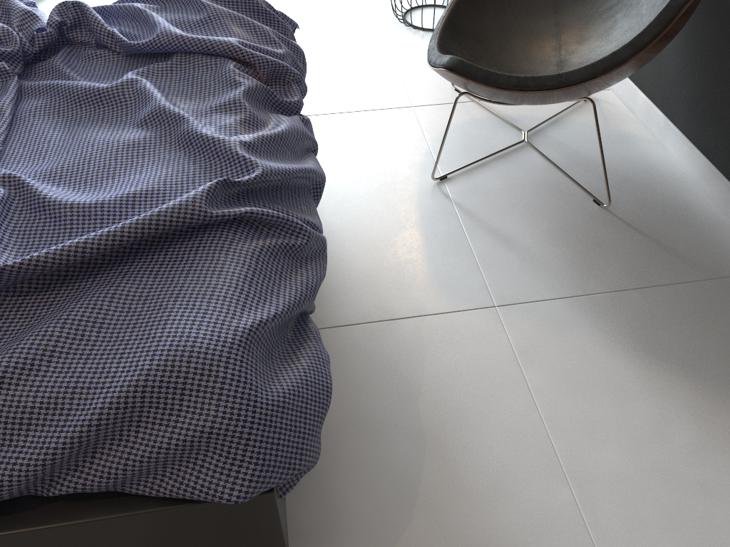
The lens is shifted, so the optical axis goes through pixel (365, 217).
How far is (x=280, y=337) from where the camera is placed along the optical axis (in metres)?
1.18

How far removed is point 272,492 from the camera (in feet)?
3.34

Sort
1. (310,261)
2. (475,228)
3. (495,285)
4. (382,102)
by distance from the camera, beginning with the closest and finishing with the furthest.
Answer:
(310,261)
(495,285)
(475,228)
(382,102)

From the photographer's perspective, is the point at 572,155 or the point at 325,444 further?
the point at 572,155

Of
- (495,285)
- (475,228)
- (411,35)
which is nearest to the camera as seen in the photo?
(495,285)

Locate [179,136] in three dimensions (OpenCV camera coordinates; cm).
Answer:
(-41, -18, 140)

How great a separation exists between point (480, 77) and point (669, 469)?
3.69 ft

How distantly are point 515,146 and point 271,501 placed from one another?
5.44 feet

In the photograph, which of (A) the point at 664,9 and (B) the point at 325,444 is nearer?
(B) the point at 325,444

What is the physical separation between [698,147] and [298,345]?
64.9 inches

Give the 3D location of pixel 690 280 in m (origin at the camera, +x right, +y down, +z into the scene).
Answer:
(0.94, 0.18, 1.82)

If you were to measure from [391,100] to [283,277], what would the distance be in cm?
153

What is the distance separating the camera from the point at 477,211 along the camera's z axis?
2.06 m

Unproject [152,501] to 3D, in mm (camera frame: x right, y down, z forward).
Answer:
(-339, 455, 1007)

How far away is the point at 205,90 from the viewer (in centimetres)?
156

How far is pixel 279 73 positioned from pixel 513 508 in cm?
119

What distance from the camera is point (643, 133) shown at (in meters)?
2.40

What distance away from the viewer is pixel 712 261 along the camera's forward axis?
74.2 inches

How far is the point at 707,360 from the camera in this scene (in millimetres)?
1614

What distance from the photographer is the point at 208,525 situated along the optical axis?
1.06m

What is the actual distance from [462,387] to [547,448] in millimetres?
238

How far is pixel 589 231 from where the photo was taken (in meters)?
1.98
